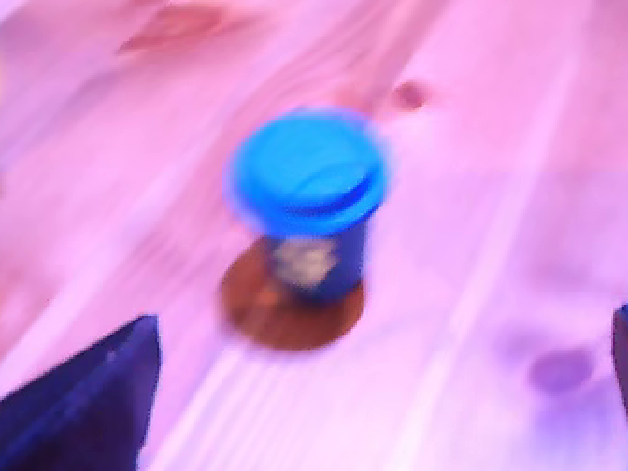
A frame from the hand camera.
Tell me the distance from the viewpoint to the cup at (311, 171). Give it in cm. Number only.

18.6

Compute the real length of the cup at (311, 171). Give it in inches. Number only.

1.8

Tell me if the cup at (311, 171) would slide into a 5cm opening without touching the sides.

Yep

